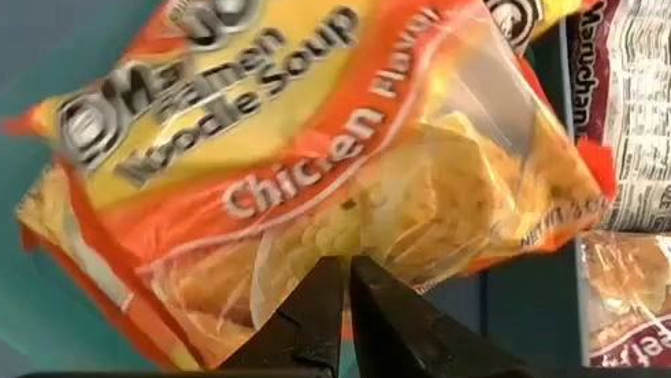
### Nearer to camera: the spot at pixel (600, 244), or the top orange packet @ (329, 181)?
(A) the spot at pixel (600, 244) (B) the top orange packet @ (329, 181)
(B) the top orange packet @ (329, 181)

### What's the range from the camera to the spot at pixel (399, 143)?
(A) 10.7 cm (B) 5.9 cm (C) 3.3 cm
(A) 10.7 cm

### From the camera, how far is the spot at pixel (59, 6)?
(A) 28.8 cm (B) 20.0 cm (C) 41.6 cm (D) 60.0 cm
(B) 20.0 cm

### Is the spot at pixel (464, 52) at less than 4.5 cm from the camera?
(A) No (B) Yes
(A) No

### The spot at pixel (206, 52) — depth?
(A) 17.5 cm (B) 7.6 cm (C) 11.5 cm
(C) 11.5 cm

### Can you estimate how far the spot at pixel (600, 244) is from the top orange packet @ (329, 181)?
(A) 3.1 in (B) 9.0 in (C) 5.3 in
(C) 5.3 in

